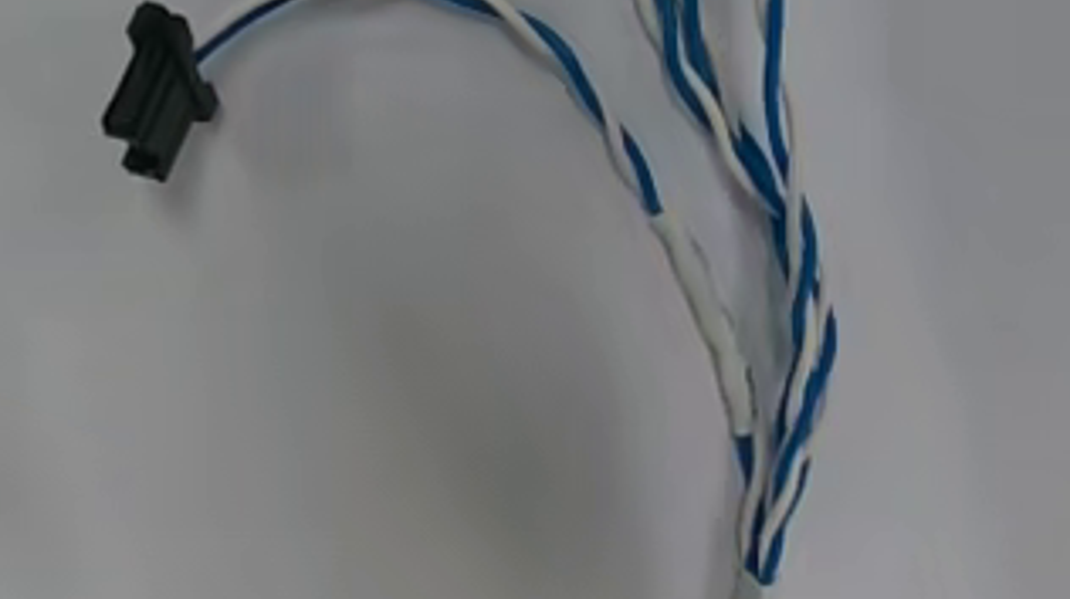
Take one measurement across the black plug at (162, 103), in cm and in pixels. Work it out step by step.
Real size ≈ 1.3 cm
Edges: (144, 173), (185, 23)
Apparent size = √((185 - 144)² + (173 - 23)²) = 156 px
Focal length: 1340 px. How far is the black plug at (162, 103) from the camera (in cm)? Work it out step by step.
Depth = focal length · real size / apparent size = 1340 · 1.3 / 156 = 11.2 cm
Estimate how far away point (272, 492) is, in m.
0.129
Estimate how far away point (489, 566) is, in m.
0.131
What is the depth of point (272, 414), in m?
0.126
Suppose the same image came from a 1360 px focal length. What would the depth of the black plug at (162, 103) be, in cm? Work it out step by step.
Depth = focal length · real size / apparent size = 1360 · 1.3 / 156 = 11.3 cm
